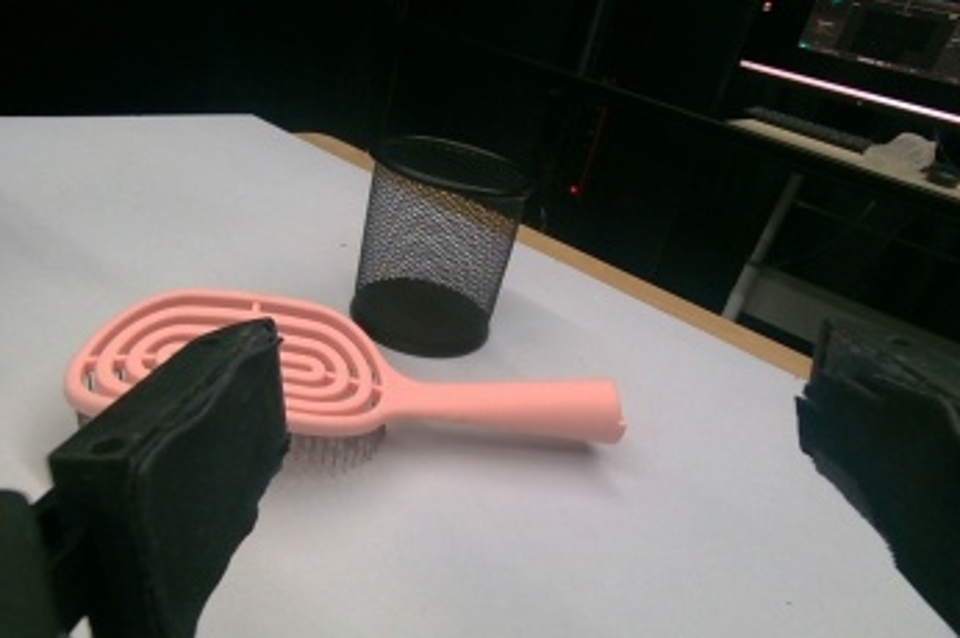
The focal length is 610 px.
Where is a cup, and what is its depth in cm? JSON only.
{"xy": [450, 190], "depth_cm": 28.1}
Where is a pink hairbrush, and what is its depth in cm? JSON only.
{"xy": [348, 395], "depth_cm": 24.6}
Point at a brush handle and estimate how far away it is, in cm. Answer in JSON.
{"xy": [570, 409], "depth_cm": 26.2}
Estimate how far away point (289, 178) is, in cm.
51.9
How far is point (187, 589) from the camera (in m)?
0.067
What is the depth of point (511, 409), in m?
0.259
